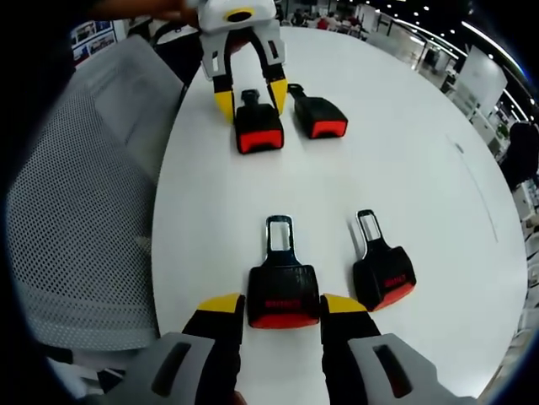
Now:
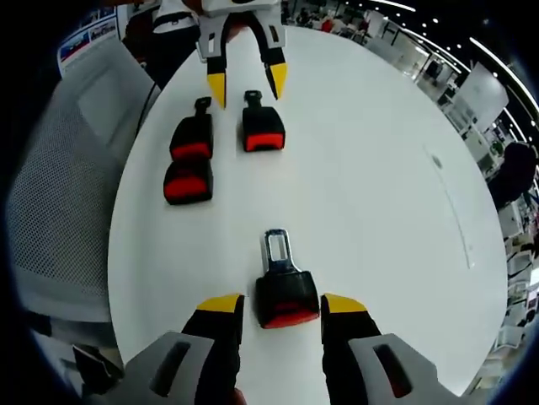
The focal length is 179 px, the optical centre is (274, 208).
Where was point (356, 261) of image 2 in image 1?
[423, 237]
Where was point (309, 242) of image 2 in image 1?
[387, 223]
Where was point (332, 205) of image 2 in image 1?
[396, 188]
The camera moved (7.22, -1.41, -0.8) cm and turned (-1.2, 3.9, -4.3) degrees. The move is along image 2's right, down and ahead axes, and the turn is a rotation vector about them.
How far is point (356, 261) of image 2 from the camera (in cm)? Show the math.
Same point in image 1: (423, 237)
Lens distortion: too large to triangulate
Estimated depth ≈ 17.7 cm
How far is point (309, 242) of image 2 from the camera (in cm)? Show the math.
Same point in image 1: (387, 223)
Lens distortion: too large to triangulate
Estimated depth ≈ 18.0 cm
